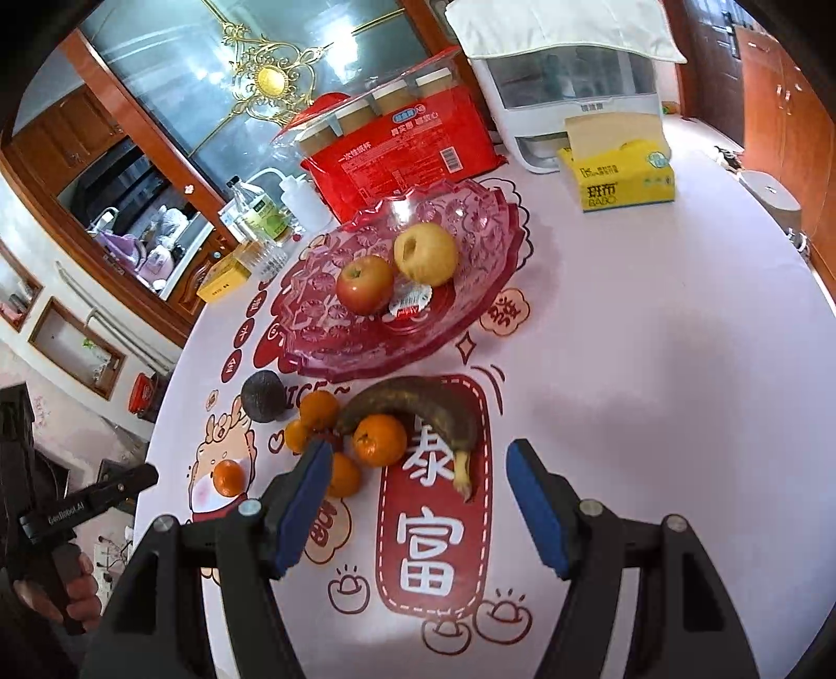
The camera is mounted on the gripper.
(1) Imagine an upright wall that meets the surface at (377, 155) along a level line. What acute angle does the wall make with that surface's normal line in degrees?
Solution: 84
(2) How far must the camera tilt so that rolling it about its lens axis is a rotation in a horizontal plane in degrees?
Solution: 43
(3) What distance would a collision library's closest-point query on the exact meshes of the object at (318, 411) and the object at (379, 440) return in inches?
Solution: 1.9
